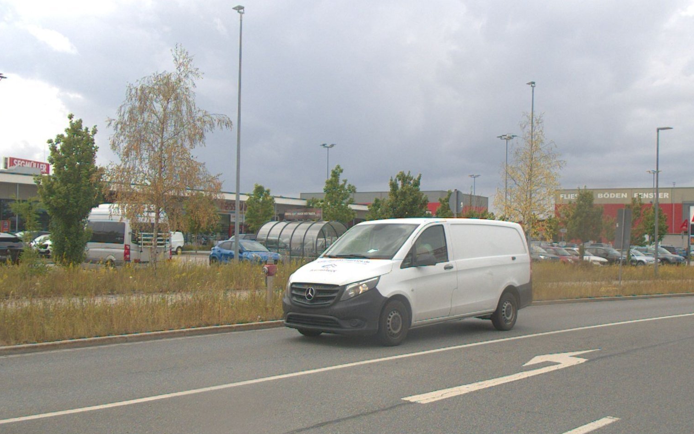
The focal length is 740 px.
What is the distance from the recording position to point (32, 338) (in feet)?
33.3

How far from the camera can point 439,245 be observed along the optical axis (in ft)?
41.0

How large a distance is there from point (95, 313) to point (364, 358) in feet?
16.7

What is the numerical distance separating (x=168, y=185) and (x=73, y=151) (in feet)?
20.9

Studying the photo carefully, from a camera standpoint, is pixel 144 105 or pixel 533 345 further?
pixel 144 105

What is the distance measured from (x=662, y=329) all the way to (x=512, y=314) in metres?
2.62

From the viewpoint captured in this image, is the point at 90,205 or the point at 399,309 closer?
the point at 399,309

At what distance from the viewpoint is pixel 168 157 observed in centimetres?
1972

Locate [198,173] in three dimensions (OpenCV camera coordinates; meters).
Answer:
(-4.08, -1.14, 20.45)

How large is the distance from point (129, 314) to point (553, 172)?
24.2 metres

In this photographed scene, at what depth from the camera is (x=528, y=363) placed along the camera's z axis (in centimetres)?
910

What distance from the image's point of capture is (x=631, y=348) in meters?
10.6

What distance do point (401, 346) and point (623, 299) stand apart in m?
13.5

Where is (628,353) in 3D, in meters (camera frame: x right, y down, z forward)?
(3.86, 1.79, 10.14)

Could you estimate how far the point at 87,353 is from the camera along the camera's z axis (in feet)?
31.5

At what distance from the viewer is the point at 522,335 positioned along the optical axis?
39.7ft

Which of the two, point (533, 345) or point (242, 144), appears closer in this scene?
point (533, 345)

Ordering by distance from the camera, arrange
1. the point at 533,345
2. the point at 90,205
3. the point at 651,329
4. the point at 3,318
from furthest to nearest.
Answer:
1. the point at 90,205
2. the point at 651,329
3. the point at 3,318
4. the point at 533,345

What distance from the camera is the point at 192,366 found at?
28.6ft

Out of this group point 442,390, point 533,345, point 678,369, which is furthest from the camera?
point 533,345

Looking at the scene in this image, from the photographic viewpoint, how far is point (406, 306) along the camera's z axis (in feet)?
36.0

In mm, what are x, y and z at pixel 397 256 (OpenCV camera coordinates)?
(771, 578, 11312)

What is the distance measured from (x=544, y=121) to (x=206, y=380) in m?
28.5
